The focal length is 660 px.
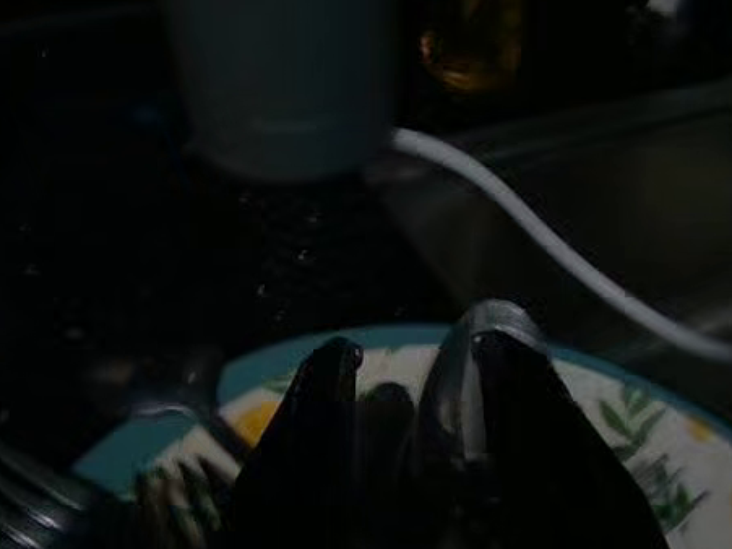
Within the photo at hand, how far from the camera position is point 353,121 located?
12.14 inches

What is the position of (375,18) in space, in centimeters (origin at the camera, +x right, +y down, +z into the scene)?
(0.4, -11.1, 28.5)

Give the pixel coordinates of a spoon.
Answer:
(452, 389)

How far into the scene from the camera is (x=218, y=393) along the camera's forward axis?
0.623 feet

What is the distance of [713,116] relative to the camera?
17.28 inches

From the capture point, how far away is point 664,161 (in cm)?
43.9

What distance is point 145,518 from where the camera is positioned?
159 mm

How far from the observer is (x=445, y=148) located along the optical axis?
1.191ft

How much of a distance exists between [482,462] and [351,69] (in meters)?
0.217

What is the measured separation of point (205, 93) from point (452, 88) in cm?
16.8

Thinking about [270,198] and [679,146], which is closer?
[270,198]

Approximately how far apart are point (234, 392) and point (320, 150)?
0.149 metres

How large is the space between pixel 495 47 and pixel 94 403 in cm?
30.4

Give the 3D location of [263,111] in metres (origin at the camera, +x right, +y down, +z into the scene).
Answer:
(-0.044, -0.071, 0.287)

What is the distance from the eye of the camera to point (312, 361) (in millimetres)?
105

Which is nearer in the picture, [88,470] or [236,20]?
[88,470]

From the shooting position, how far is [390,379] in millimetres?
187

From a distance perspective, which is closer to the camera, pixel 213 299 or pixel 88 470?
pixel 88 470
